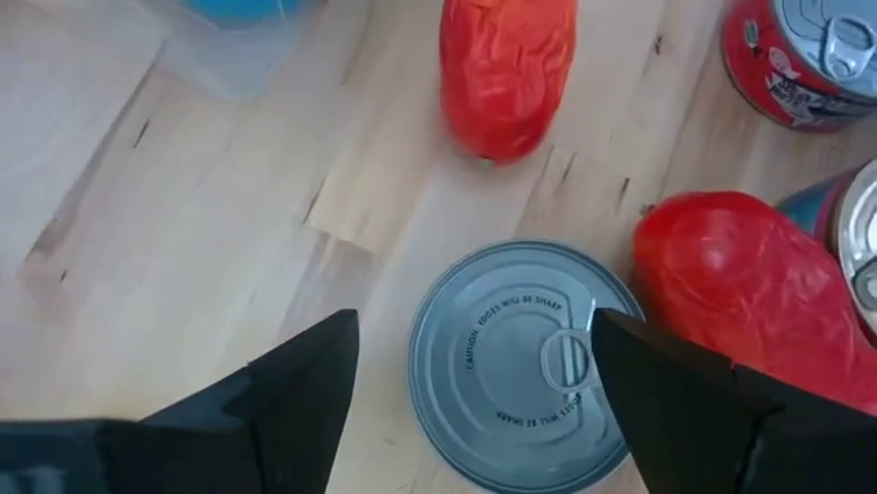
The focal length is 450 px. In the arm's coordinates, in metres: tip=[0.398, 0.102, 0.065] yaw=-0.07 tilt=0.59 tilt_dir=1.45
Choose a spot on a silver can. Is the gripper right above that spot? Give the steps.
Silver can: at (528, 360)
Where the gripper would land: (466, 337)
Gap right in the image: about 0.021 m
Gap up in the image: about -0.008 m
Image right, in the arm's axes = (cos(yaw), sin(yaw)) = (cos(-0.07), sin(-0.07)) = (0.998, -0.070)
Image up, in the arm's axes = (-sin(yaw), cos(yaw)) = (0.070, 0.998)
Move = gap right * image right + gap up * image up = 0.021 * (0.998, -0.070) + (-0.008) * (0.070, 0.998) = (0.020, -0.009) m
New position = tip + move = (0.398, 0.102) + (0.020, -0.009) = (0.418, 0.093) m
Distance to move = sqrt(0.020^2 + (-0.009)^2) = 0.022 m
Lined up (within 0.02 m)? 0.022 >= 0.02, so no
